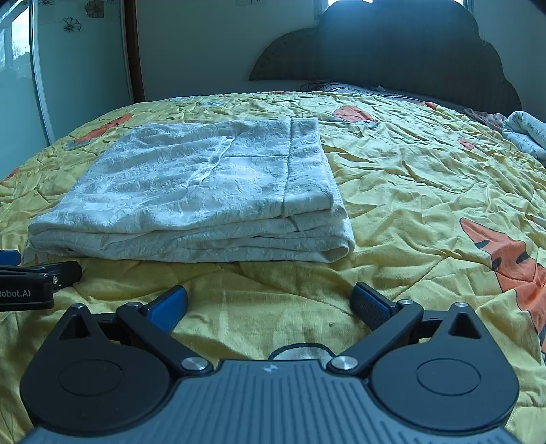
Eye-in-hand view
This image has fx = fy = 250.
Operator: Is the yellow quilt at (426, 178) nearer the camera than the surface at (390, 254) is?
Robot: No
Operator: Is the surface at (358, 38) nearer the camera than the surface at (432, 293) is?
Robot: No
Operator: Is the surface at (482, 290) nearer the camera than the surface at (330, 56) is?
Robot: Yes
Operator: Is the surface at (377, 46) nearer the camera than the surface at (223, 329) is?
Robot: No
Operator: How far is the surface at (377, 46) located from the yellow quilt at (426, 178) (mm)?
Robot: Approximately 1359 mm
